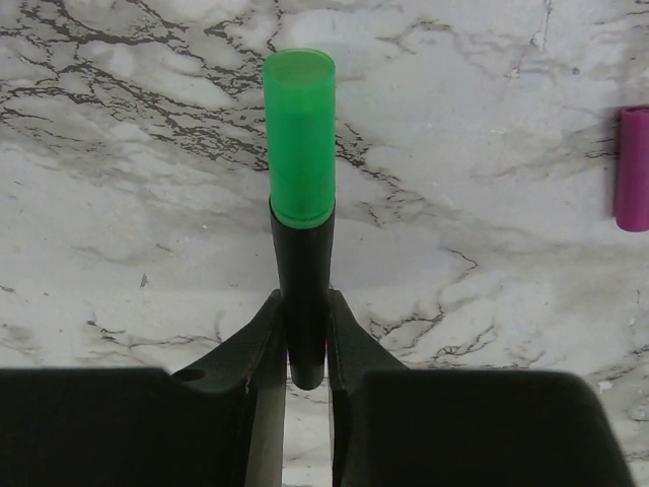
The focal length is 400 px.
**Question:** Quick check: width of the green marker seen at (x=298, y=75) (centimetres)?
**Answer:** 1.3 cm

**Question:** What is the length of the green marker seen at (x=298, y=75) at its widest or tallest, whichever is longer (centimetres)?
**Answer:** 3.7 cm

**Question:** Depth to the green marker seen at (x=298, y=75), please. Use centimetres.
**Answer:** 7.2 cm

**Question:** Estimate how far the magenta cap seen at (x=632, y=198) lies from the green marker seen at (x=298, y=75) in the physical scene. Use centimetres.
**Answer:** 11.7 cm

**Question:** Estimate depth: the magenta cap. Use centimetres.
**Answer:** 12.6 cm

